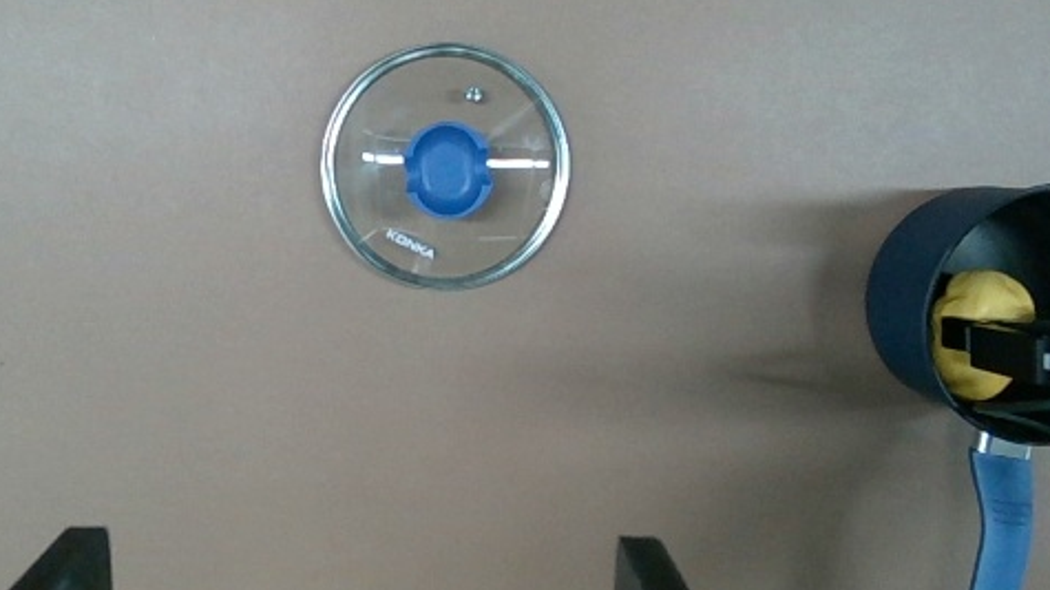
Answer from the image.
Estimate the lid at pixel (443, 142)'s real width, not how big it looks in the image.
6.9 inches
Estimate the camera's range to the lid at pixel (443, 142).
21.7 inches
